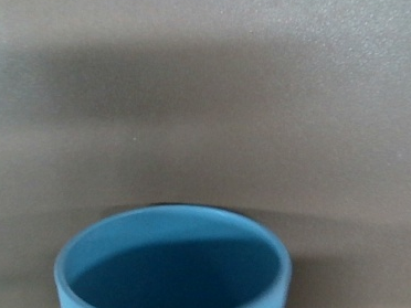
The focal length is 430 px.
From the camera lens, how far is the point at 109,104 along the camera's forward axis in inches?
6.49

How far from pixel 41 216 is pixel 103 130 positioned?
0.155 ft

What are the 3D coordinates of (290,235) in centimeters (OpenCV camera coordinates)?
(3.4, 3.3, 17.0)

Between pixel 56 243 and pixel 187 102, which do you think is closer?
pixel 187 102

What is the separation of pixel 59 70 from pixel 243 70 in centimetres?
6.9

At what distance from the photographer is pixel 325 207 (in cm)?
16.6

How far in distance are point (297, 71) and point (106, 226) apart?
0.092m

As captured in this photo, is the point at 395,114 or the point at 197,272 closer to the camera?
the point at 395,114

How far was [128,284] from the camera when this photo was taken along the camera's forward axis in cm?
17.0

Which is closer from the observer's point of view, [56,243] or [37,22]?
[37,22]

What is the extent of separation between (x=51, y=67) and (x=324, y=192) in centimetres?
11.4

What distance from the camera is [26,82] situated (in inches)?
6.54

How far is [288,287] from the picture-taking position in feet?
0.586

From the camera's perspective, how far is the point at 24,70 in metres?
0.165

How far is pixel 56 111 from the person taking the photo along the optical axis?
168 mm

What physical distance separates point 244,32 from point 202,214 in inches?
2.77

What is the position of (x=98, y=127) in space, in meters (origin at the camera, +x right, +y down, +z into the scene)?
(-0.041, -0.010, 0.167)

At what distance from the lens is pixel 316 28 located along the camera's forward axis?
0.150m

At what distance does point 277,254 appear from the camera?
15.1 cm

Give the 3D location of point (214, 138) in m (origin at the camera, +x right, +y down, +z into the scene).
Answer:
(0.004, -0.006, 0.164)

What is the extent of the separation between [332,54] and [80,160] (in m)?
0.104
